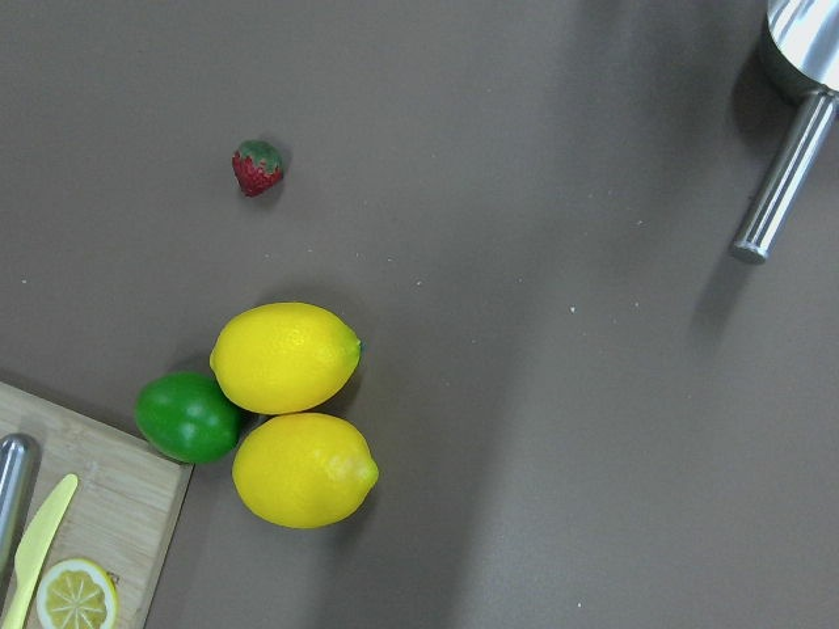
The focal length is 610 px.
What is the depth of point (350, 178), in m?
0.402
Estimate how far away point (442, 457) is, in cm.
37.9
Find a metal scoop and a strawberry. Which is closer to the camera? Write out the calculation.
Metal scoop: pixel (800, 42), depth ≈ 32.4 cm
Strawberry: pixel (257, 164), depth ≈ 38.5 cm
Comparison: 32.4 < 38.5
Closer: metal scoop
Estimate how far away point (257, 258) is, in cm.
41.1
